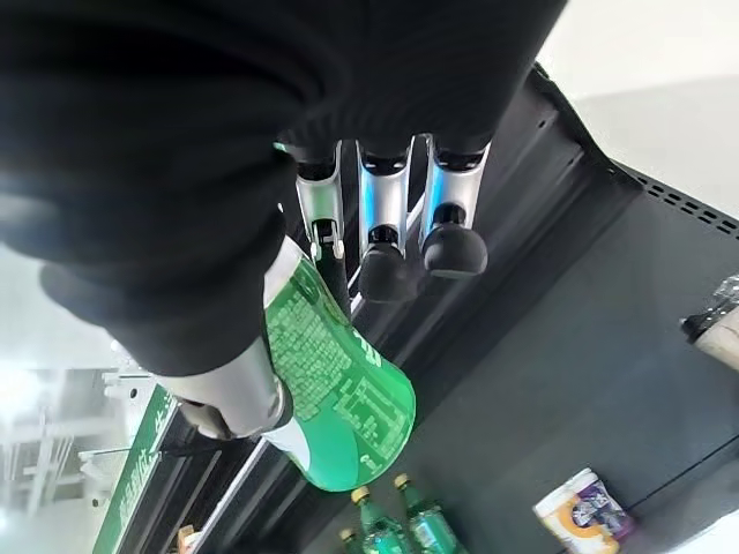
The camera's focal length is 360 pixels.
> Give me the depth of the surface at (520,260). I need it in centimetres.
62.9 centimetres
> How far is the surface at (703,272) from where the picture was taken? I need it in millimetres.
457 millimetres
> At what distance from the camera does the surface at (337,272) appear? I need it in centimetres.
15.0 centimetres
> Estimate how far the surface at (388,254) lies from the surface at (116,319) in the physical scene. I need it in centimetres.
10.5 centimetres
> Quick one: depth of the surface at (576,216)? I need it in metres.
0.575 metres
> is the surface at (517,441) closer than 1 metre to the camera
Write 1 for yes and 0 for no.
1
